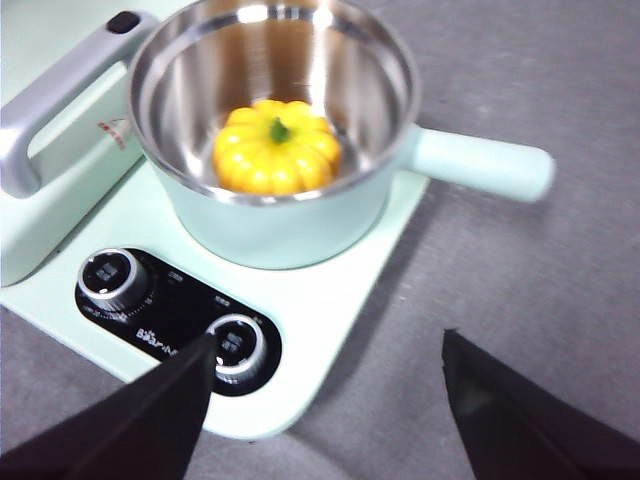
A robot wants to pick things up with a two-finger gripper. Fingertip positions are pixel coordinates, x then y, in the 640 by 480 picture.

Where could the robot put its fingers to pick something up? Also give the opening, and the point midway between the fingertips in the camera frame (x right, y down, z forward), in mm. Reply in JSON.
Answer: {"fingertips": [[92, 241], [145, 331]], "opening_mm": 72, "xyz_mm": [-126, 27, 272]}

